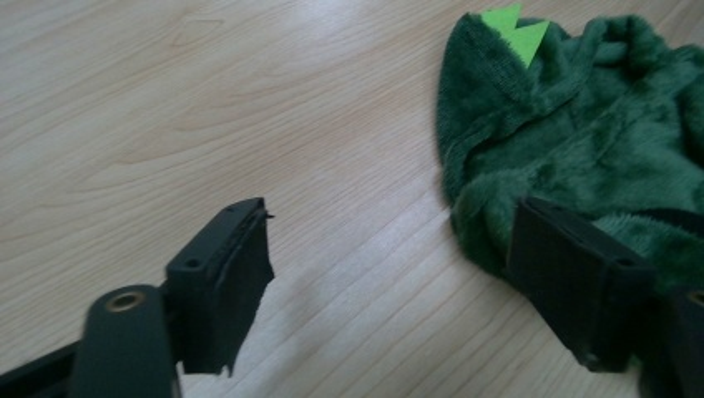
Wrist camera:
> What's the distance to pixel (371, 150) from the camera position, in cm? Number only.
17.0
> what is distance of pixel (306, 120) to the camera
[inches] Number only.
7.0
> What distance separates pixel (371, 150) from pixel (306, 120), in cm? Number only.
3.6
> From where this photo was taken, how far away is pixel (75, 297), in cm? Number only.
14.4
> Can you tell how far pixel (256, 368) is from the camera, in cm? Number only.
13.3
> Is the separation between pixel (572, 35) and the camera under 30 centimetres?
Yes.
